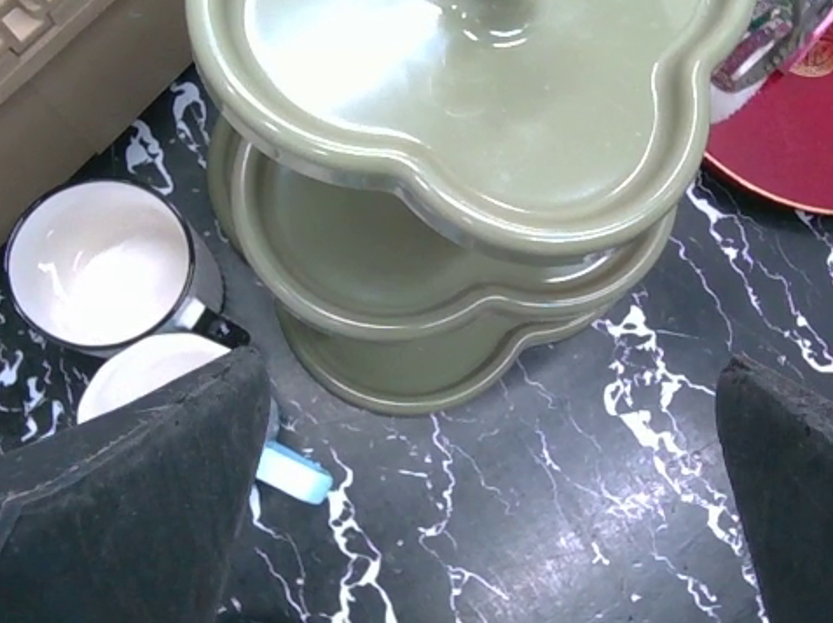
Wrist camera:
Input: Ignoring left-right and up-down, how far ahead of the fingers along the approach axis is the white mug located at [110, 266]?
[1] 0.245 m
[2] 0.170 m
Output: 2
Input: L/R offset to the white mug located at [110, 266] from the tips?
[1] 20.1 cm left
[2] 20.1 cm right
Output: 1
